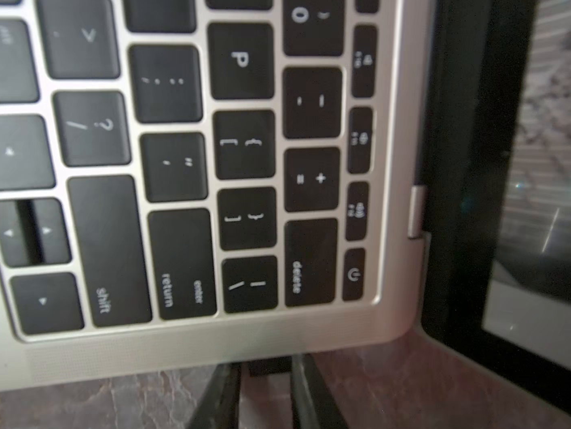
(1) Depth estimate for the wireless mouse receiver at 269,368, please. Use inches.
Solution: 4.0 inches
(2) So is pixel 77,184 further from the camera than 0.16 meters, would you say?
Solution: no
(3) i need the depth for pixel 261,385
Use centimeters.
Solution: 10.4 centimeters
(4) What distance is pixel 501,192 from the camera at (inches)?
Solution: 3.0 inches
